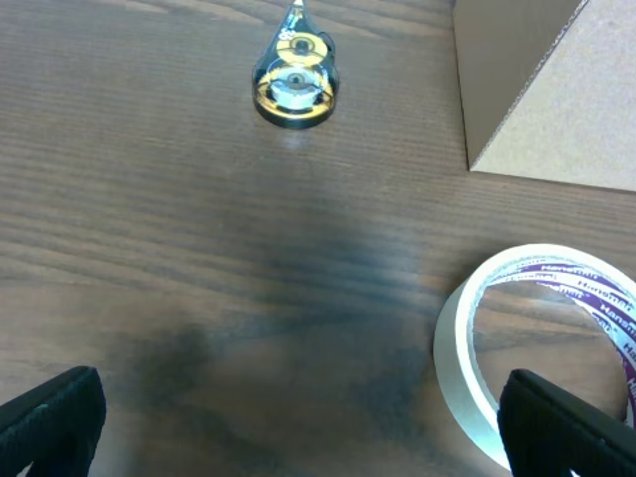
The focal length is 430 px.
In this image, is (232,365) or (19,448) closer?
(19,448)

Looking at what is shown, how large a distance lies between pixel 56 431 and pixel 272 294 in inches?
4.49

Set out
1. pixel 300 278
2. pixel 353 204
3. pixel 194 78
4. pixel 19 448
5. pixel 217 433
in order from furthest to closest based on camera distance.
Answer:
pixel 194 78 → pixel 353 204 → pixel 300 278 → pixel 217 433 → pixel 19 448

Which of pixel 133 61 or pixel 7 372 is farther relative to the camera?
pixel 133 61

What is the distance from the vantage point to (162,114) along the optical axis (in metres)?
0.225

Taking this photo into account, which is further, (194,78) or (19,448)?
(194,78)

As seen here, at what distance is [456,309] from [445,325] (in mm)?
11

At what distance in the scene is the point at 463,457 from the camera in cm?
16.5

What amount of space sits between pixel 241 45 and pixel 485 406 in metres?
0.228

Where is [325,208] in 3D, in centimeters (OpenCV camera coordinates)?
(0.3, -1.4, 20.9)

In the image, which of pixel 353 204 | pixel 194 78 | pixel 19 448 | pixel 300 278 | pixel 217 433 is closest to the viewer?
pixel 19 448

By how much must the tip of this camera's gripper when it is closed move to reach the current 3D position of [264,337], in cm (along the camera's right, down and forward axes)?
(-1.7, 0.7, 8.3)

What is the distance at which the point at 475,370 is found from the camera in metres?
0.155

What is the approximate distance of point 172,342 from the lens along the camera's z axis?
17.2 cm

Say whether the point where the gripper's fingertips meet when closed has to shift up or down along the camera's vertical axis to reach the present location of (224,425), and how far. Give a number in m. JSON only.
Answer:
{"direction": "down", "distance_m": 0.037}

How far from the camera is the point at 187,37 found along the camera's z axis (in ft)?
0.832

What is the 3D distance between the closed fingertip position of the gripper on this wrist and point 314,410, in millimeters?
79

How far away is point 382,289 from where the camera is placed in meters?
0.193

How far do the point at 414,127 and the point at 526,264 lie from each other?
9.6 centimetres

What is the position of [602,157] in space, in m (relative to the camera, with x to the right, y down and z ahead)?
(0.136, -0.039, 0.210)

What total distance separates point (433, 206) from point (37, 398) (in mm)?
184

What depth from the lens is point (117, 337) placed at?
0.560 feet

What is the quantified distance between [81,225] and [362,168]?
13.7 cm

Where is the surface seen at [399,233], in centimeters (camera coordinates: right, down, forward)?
(3.9, -0.2, 20.7)

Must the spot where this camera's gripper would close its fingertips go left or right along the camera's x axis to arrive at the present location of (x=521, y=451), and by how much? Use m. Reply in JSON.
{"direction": "right", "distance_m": 0.047}

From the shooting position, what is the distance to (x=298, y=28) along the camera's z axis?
238mm

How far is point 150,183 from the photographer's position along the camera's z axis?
0.205m
